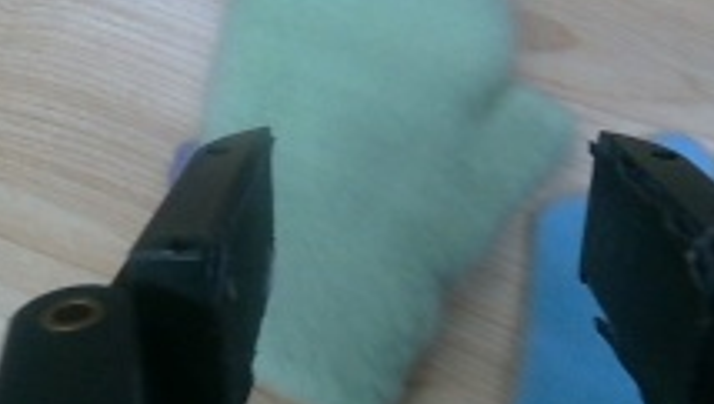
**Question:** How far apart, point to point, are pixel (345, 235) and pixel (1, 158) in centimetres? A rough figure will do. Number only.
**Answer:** 9

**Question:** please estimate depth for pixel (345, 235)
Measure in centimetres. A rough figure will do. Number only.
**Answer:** 17

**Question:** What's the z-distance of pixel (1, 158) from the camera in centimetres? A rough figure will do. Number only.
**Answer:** 18

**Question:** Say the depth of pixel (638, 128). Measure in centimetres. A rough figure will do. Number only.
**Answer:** 18

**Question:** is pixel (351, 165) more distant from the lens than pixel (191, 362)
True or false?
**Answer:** true

